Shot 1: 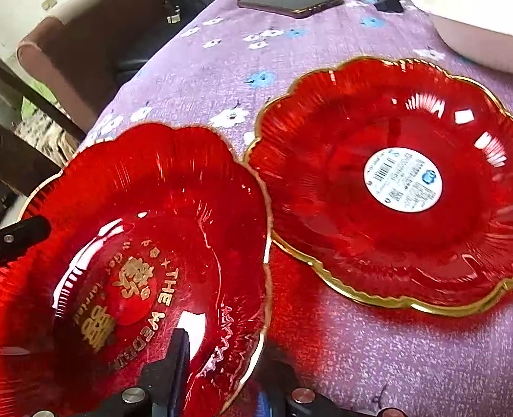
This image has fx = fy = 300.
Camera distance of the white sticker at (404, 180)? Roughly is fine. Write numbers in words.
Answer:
Fifteen centimetres
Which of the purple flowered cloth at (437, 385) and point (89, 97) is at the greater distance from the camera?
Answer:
Point (89, 97)
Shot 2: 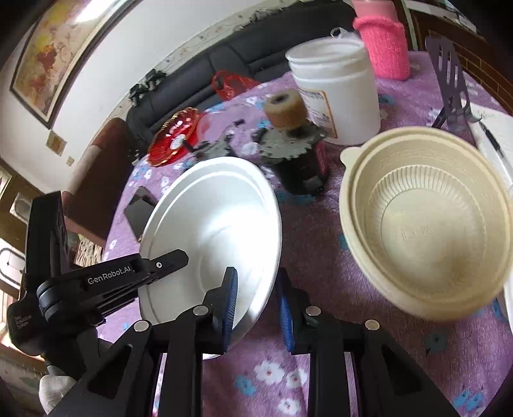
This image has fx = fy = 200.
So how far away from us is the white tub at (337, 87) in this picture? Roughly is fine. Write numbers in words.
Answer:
Fourteen centimetres
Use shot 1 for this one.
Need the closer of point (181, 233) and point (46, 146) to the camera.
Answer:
Point (181, 233)
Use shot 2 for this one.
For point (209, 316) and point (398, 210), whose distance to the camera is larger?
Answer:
Point (398, 210)
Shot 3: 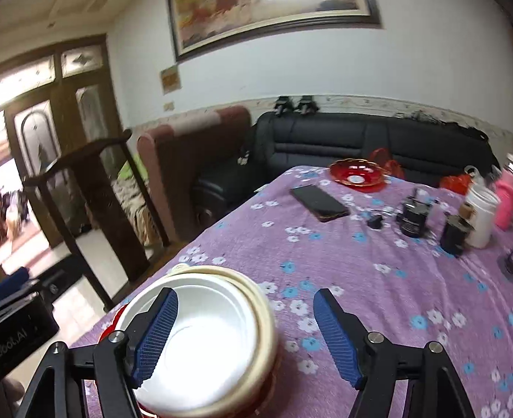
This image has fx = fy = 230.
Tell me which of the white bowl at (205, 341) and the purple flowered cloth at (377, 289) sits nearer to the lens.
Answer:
The white bowl
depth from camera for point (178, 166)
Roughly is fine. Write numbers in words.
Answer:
One hundred twenty-nine centimetres
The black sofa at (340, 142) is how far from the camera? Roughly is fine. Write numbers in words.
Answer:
One hundred thirty-four centimetres
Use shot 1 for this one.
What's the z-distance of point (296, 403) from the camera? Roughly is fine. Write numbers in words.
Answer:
Seven centimetres
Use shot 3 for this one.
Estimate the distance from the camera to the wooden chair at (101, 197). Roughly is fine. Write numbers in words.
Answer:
Sixty-two centimetres
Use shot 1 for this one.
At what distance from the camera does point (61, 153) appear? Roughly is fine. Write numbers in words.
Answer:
One hundred thirty-six centimetres
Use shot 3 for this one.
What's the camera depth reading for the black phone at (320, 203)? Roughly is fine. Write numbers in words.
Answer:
Forty-nine centimetres
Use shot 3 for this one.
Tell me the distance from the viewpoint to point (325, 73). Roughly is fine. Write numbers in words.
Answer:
One hundred thirty-nine centimetres
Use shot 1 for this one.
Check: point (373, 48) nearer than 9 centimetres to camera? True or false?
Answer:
False
